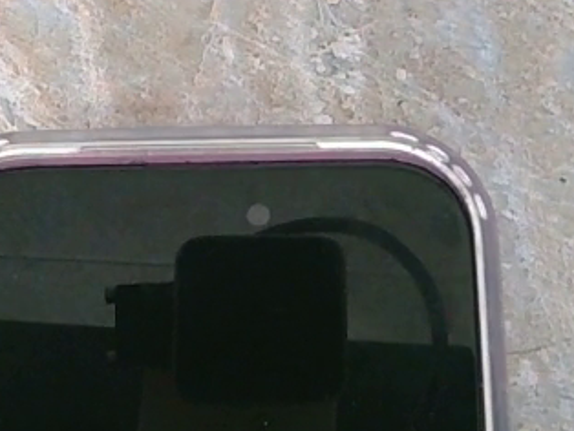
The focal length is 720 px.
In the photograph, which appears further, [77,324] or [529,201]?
[529,201]

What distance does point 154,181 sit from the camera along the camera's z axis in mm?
93

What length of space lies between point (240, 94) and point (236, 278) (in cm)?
3.1

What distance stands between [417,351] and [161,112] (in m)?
0.050

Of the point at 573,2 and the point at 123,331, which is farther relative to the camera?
the point at 573,2

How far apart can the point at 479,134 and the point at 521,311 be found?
0.027 meters

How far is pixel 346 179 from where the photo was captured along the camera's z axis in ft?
0.312

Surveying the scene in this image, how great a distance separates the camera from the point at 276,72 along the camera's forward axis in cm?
10.9

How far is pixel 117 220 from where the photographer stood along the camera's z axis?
0.091 m

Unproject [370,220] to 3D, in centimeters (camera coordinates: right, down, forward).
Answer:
(1.1, 0.1, 9.5)

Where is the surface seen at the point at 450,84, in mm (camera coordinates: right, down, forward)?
(24, -20, 112)

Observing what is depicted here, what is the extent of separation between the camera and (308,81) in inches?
4.31

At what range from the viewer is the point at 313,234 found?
3.69 inches

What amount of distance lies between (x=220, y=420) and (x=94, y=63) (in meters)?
0.056

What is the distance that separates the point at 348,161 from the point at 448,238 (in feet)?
0.054

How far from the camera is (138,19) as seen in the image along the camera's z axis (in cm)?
10.8

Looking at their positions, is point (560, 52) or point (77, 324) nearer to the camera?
point (77, 324)

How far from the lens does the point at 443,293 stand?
0.311ft

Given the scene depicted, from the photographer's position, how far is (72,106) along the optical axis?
104 millimetres

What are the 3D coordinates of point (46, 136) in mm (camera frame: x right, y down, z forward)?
(-35, -11, 100)

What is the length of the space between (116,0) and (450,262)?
2.45 inches
